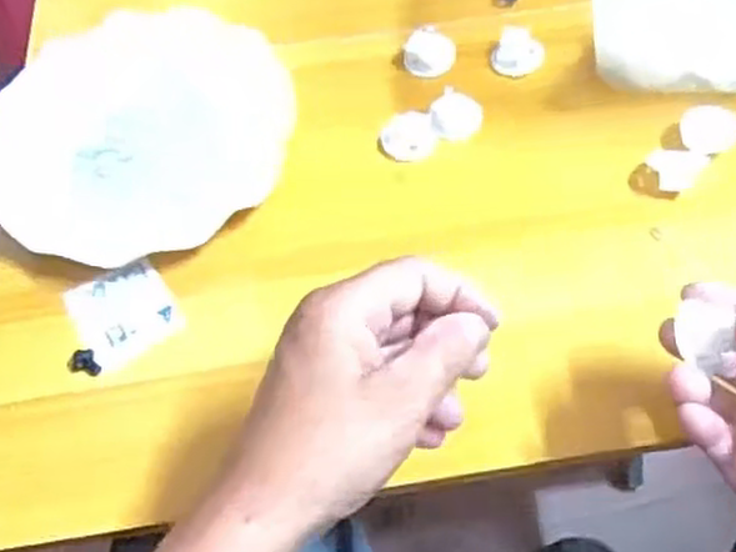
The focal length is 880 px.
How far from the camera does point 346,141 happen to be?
1.721 feet

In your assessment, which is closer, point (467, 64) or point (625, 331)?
point (625, 331)

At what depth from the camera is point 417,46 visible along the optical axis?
55.1 cm

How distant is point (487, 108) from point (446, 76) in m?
0.035

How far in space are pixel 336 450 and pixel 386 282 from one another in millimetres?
73

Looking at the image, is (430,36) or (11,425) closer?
(11,425)

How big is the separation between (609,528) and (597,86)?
51.1 cm

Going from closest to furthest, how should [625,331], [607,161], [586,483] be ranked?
[625,331] < [607,161] < [586,483]

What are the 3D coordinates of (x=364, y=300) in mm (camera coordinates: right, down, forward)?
(-1, 9, 359)

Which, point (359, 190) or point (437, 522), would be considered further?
point (437, 522)

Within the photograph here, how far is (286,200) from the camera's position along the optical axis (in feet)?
1.677

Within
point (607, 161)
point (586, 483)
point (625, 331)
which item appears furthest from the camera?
point (586, 483)

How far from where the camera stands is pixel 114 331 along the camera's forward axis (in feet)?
1.619

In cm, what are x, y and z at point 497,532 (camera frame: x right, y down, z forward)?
(13.3, 25.6, 90.6)

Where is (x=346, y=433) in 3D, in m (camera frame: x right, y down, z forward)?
(-0.007, 0.058, 0.333)

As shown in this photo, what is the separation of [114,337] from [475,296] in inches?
8.51

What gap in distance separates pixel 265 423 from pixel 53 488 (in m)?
0.175

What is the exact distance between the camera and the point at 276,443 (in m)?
0.331

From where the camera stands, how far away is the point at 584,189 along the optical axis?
51.2 cm

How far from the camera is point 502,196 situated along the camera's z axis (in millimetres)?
519

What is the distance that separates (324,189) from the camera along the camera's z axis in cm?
51.4

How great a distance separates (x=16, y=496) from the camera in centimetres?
45.3
